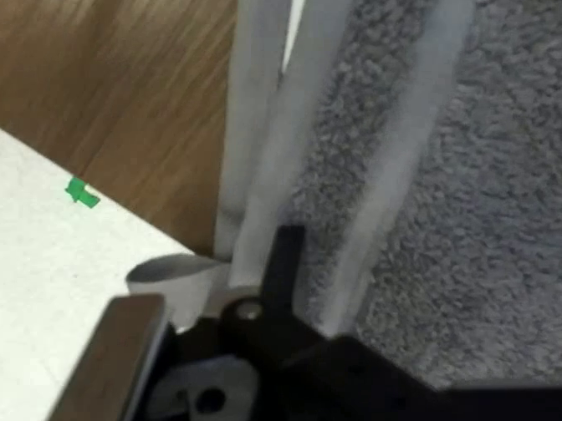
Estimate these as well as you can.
<question>What depth does the camera see point x=326, y=202 at? (in mm) A rough figure will do. Return JSON.</question>
<answer>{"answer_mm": 161}</answer>
<question>Quick one: depth of point x=17, y=92? (in mm) A rough figure will do. Return JSON.</question>
<answer>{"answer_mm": 181}</answer>
<question>Looking at this photo, what's the depth of point x=293, y=88? (in mm) A rough figure will do. Return JSON.</question>
<answer>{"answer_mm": 150}</answer>
<question>i need the depth for point x=426, y=141
(in mm) A rough figure will do. Return JSON.</question>
<answer>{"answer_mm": 151}</answer>
<question>Camera distance of point x=340, y=138? (in mm) A rough figure will do. Return JSON.</question>
<answer>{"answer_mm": 153}</answer>
<question>Point x=194, y=134 is how far from the camera? (in mm) A rough figure will do. Return JSON.</question>
<answer>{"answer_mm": 177}</answer>
<question>please estimate depth for point x=111, y=174
(in mm) A rough figure will do. Return JSON.</question>
<answer>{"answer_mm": 188}</answer>
<question>Not the pixel distance, the real one: how far is point x=426, y=141 from point x=340, y=138? (in mm) A rough figure will do. Return JSON.</question>
<answer>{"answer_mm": 22}</answer>
